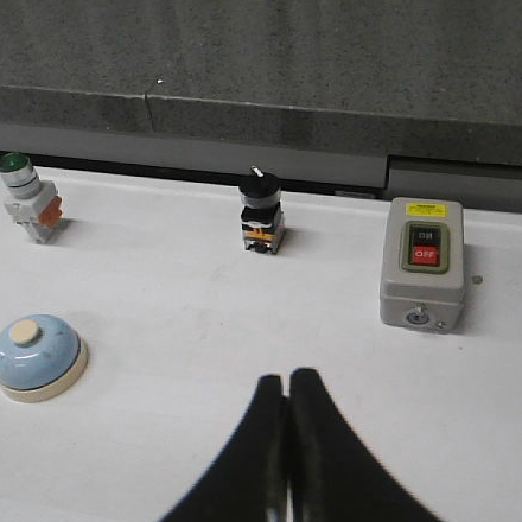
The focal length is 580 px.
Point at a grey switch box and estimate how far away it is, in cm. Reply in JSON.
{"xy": [422, 290], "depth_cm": 41.2}
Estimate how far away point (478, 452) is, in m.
0.37
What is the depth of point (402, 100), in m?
0.50
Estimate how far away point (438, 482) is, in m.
0.36
